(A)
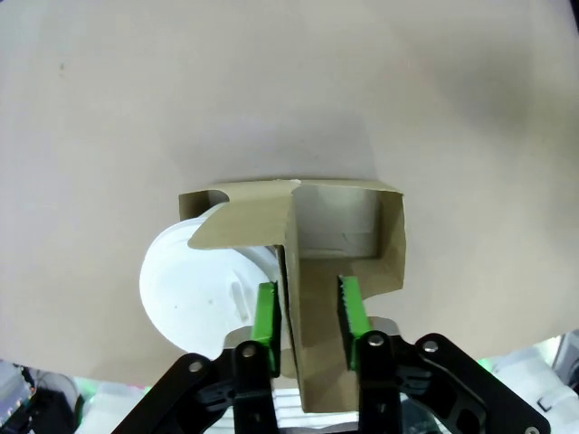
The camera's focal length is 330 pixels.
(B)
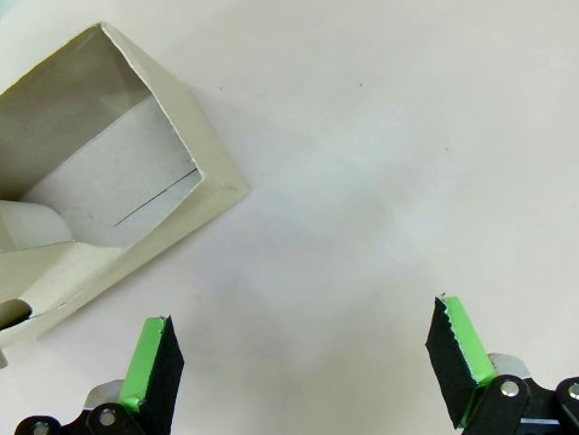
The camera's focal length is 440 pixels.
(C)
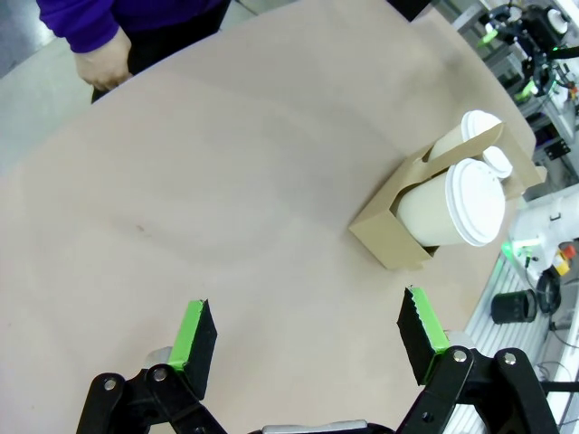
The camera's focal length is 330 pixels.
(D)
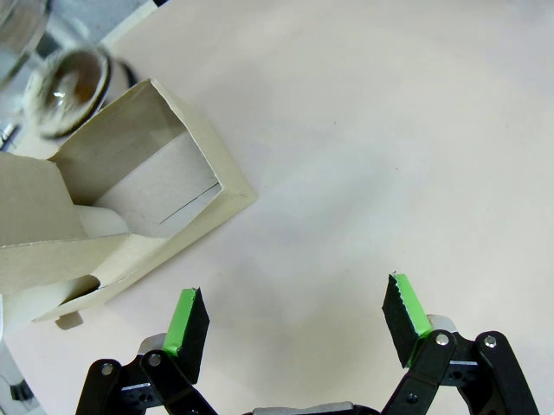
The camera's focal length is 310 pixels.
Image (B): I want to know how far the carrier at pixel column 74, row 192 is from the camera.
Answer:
I'd estimate 260 millimeters.
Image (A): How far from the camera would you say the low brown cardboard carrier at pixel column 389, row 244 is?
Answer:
319 millimeters, roughly.
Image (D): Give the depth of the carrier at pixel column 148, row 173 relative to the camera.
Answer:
Approximately 263 millimeters.
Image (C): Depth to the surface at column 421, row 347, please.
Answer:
Looks like 105 millimeters.
